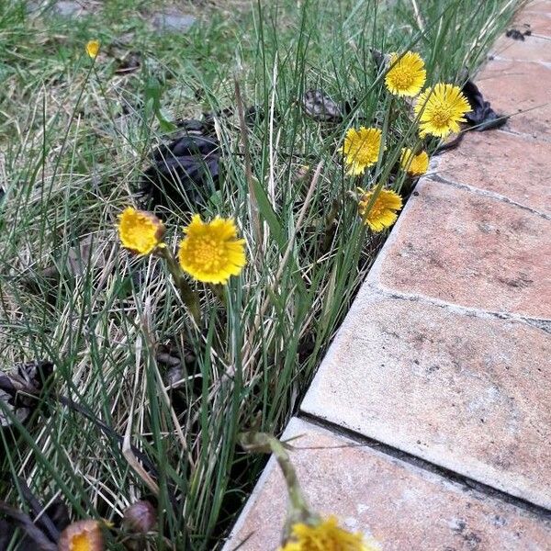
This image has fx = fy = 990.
Operator: real length of the yellow flower at column 324, row 538? No need to be exact.
Robot: 3 centimetres
Operator: How far from the camera would you say the drooping flower stem at column 288, row 475 is?
a: 36 centimetres b: 22 centimetres
Robot: a
Operator: What's the length of the vector from the dried plant debris at column 480, row 109 to the drooping flower stem at column 288, row 475?
a: 73 centimetres b: 154 centimetres c: 50 centimetres d: 106 centimetres
Robot: c
